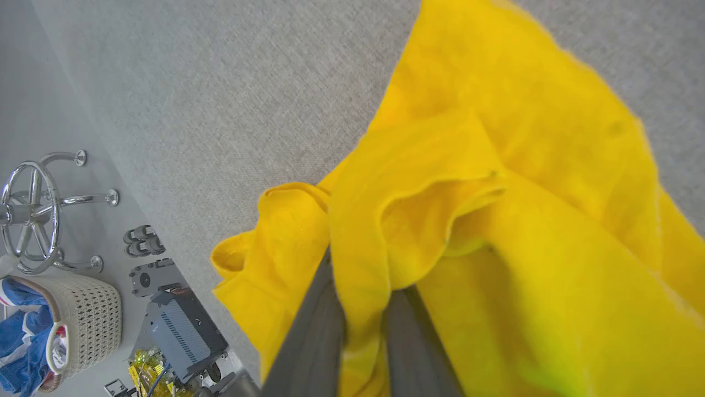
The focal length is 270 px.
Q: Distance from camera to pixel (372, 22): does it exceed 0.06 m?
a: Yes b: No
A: a
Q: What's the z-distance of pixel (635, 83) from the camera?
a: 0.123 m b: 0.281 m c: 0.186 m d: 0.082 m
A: d
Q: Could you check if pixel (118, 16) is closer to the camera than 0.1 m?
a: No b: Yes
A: a
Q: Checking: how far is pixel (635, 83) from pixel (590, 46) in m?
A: 0.018 m
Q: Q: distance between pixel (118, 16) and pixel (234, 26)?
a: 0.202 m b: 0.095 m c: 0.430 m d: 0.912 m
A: b
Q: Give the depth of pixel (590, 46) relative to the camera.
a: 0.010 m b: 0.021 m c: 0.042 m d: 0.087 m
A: d
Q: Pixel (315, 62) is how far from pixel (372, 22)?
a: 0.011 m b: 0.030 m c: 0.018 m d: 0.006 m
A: b
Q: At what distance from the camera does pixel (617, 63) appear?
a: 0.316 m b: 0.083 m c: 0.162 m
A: b
